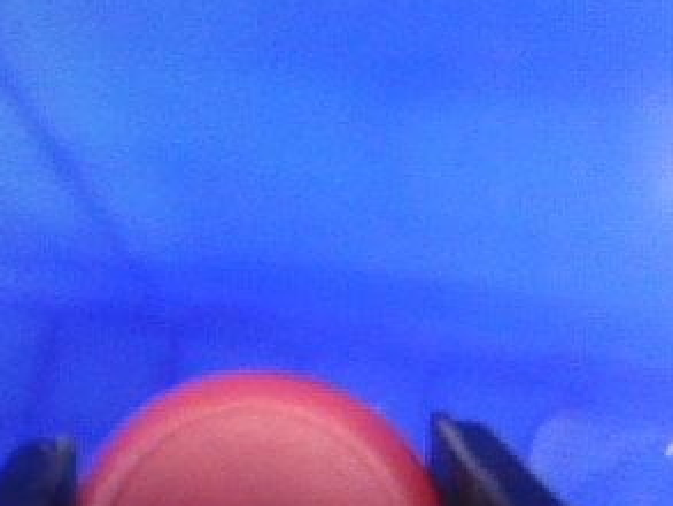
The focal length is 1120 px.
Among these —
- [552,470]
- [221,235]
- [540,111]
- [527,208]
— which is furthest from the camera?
[552,470]

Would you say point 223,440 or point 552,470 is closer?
point 223,440

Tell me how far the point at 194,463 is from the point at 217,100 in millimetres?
34

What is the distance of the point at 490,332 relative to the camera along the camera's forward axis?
0.168m

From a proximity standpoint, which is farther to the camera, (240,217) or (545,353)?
(545,353)

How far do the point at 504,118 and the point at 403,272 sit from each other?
48 millimetres

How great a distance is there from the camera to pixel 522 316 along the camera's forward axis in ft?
0.518

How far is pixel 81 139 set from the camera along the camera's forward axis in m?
0.119

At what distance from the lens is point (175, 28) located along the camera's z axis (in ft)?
0.303

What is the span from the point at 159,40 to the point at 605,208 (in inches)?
1.97

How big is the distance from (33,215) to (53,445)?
4.4 centimetres

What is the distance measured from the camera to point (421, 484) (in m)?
0.108

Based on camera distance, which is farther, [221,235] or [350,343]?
[350,343]

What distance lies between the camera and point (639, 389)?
0.177 metres

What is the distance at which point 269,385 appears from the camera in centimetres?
11.0

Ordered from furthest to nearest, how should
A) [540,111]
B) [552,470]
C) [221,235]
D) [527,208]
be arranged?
[552,470] > [221,235] > [527,208] > [540,111]

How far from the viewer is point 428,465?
0.379 ft

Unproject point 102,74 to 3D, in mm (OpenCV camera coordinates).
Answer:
(-22, -17, 103)

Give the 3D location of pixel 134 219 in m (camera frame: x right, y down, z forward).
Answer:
(-0.026, -0.004, 0.142)

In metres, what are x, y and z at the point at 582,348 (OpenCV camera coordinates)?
(0.036, 0.014, 0.171)

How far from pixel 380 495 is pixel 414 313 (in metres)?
0.061

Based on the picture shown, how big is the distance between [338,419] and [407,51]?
0.037 m

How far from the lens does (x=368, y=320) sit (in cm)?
17.0
